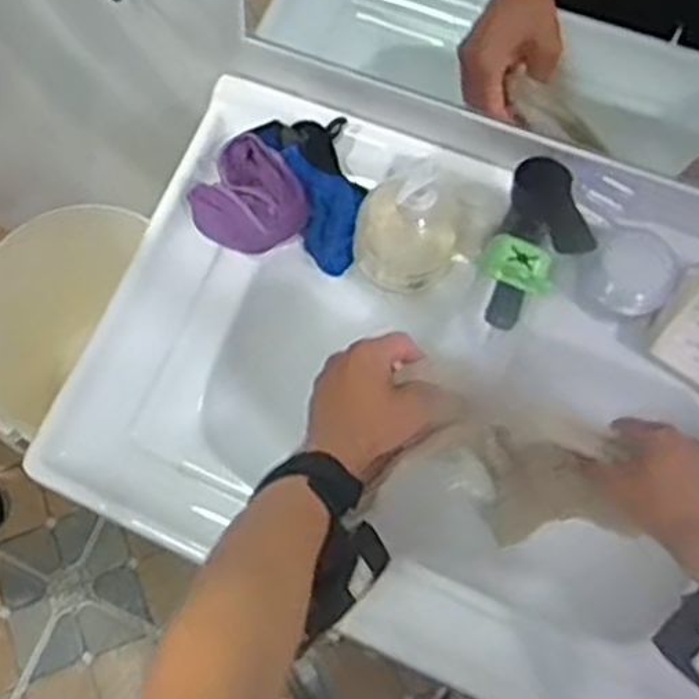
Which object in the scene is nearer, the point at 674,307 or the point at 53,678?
the point at 674,307

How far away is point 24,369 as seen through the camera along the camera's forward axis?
1.113m

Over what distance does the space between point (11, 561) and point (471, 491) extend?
2.894 feet

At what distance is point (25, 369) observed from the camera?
111.3cm

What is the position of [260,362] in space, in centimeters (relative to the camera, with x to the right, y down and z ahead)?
(-8.2, 0.9, 81.2)

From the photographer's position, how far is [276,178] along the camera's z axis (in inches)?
30.03

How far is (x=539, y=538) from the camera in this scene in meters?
0.820

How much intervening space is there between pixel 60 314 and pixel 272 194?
19.13 inches

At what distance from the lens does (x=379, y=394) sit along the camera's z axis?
2.061ft

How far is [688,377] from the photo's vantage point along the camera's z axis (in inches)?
30.74

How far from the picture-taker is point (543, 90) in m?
0.738

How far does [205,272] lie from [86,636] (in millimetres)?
849

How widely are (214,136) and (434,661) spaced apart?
1.503 feet

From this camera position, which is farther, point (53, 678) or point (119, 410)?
point (53, 678)

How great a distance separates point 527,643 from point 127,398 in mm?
349

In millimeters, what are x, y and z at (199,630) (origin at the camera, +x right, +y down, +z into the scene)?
(-65, 115, 392)

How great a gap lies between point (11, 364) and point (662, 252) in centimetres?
76.1

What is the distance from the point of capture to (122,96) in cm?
94.9

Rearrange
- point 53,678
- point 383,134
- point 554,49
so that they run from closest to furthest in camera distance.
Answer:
point 554,49 < point 383,134 < point 53,678

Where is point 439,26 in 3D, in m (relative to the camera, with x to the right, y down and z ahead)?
(0.088, -0.318, 0.872)

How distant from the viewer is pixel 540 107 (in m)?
0.745

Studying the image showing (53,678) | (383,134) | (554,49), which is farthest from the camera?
(53,678)
